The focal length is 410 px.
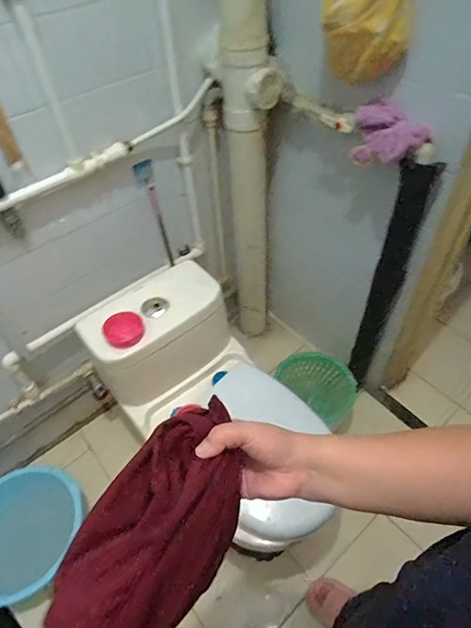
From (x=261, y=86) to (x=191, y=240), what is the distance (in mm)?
524

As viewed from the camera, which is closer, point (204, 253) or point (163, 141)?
point (163, 141)

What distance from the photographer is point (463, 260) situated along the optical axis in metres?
1.402

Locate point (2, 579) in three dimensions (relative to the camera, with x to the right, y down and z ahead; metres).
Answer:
(-0.637, 0.727, 1.114)

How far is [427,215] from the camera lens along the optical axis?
1129 mm

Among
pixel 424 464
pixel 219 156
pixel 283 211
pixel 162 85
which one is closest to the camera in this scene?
pixel 424 464

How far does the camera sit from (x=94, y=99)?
3.617 ft

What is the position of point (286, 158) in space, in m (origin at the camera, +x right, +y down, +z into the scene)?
(0.154, -0.466, 1.219)

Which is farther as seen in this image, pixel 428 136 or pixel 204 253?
pixel 204 253

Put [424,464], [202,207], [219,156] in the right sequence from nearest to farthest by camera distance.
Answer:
[424,464] < [219,156] < [202,207]

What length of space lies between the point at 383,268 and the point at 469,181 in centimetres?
44.9

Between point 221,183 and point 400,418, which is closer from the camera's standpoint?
point 221,183

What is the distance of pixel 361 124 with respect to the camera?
889mm

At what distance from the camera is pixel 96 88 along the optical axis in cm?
108.2

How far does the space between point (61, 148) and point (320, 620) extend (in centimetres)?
135.9

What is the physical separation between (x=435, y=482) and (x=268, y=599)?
1027 millimetres

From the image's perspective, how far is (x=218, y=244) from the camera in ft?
4.685

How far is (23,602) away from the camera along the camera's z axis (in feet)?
3.814

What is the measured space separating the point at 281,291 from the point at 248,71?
0.866 metres

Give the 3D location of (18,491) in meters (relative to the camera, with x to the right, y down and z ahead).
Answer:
(-0.634, 0.520, 1.192)

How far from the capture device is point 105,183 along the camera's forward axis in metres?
1.135

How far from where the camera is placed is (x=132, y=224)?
4.070 feet

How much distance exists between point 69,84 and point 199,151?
0.379 m
